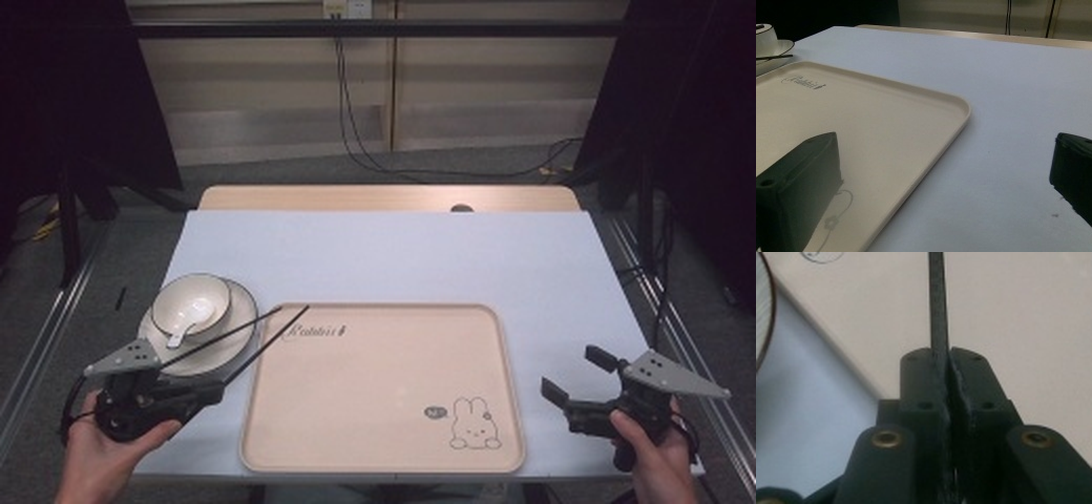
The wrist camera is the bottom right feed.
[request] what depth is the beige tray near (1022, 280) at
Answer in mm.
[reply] 273 millimeters
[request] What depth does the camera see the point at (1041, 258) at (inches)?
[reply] 11.6 inches
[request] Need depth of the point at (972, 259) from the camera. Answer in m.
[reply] 0.268 meters
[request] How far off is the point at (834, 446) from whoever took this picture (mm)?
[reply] 172 millimeters
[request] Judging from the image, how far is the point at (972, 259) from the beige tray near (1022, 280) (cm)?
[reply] 4.0 centimeters
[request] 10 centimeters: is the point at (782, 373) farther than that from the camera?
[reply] yes
